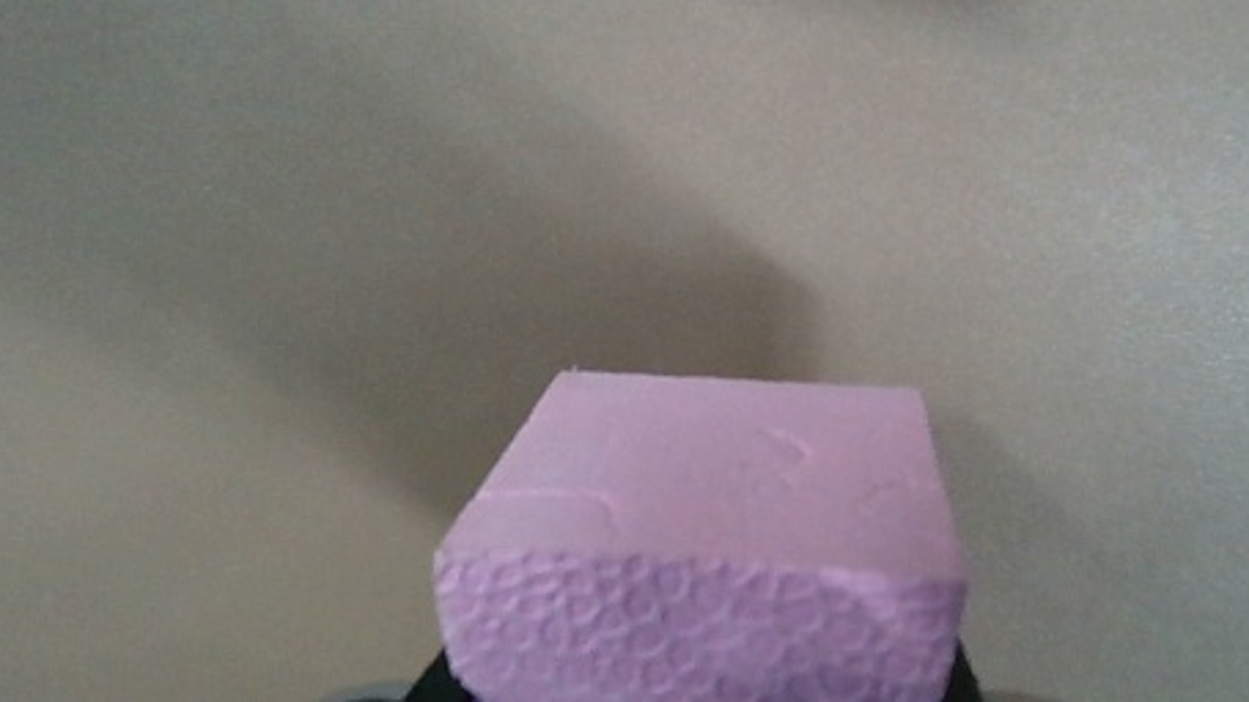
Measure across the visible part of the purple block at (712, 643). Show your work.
Physical size: about 5.8 cm
Edge pixels: (446, 643), (953, 643)
Size in pixels = 953 - 446 = 507 px
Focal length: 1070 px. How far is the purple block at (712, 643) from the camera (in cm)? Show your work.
Depth = focal length * physical size / size in pixels = 1070 * 5.8 / 507 = 12.2 cm
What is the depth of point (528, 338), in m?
0.21
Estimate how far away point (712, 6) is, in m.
0.20
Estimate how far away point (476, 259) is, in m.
0.21
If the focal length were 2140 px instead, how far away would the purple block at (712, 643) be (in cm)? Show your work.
Depth = focal length * physical size / size in pixels = 2140 * 5.8 / 507 = 24.5 cm
